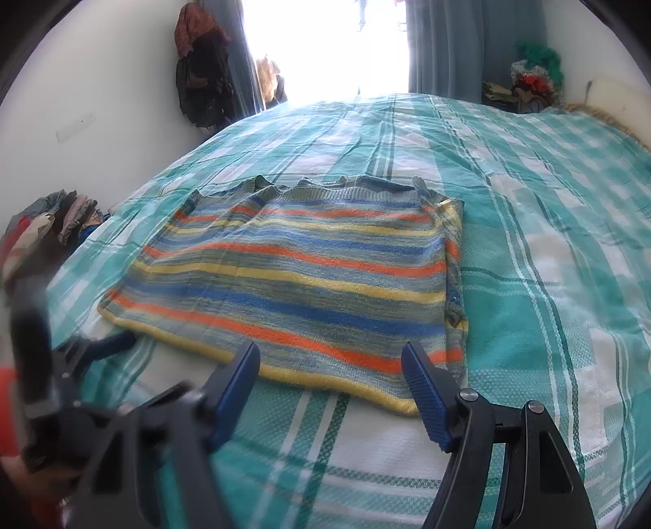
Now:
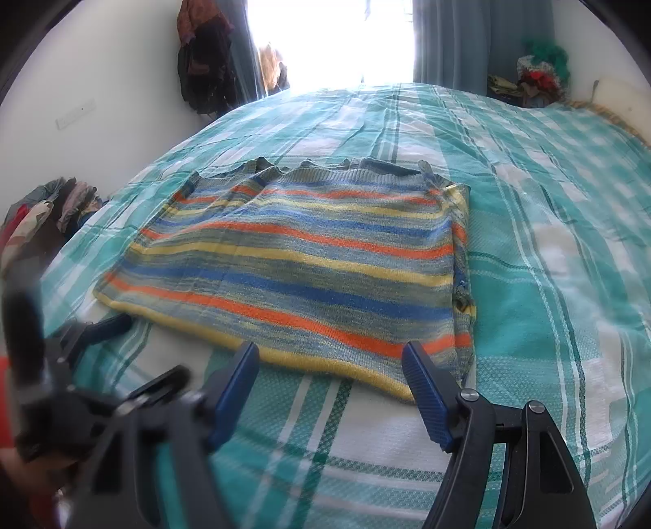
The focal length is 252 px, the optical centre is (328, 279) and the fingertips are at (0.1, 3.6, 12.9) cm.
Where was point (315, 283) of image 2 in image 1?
[313, 302]
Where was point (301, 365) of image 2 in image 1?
[301, 381]
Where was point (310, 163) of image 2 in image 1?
[307, 182]
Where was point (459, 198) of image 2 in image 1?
[453, 214]
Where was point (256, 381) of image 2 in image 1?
[258, 392]
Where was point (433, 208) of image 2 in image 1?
[427, 225]
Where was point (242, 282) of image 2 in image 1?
[243, 302]
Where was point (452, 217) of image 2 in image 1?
[445, 234]
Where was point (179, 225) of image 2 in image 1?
[180, 244]
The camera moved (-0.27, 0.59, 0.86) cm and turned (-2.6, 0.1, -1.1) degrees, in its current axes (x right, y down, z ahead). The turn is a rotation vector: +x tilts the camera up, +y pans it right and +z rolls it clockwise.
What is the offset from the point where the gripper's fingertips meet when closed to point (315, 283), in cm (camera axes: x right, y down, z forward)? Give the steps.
Same point in image 1: (313, 302)
Lens distortion: small
Corrected for the turn = (313, 302) rotated by (2.6, -0.1, 1.1) degrees = (312, 290)
Shift in y = 290 - 283 = 7 px, too small to triangulate
Depth: about 17.7 cm
Right of the camera = (x - centre x) * depth / focal length = (315 - 328) * 17.7 / 252 = -0.9 cm
Down from the camera = (y - centre y) * depth / focal length = (283 - 279) * 17.7 / 252 = 0.3 cm
From the fingertips = (right, down, depth) - fingertips = (-0.9, 0.3, 17.7) - (0.1, 3.6, 12.9) = (-1.0, -3.3, 4.8) cm
Between the fingers? no
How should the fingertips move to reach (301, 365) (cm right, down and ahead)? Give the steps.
Same point in image 1: (301, 381)
Lens distortion: small
Corrected for the turn = (301, 381) rotated by (2.6, -0.1, 1.1) degrees = (299, 367)
Shift in x = 299 - 301 = -2 px, too small to triangulate
Depth: about 13.8 cm
Right of the camera: about -1.6 cm
Down from the camera: about 4.9 cm
From the fingertips = (right, down, depth) - fingertips = (-1.6, 4.9, 13.8) - (0.1, 3.6, 12.9) = (-1.7, 1.3, 0.9) cm
Between the fingers? maybe
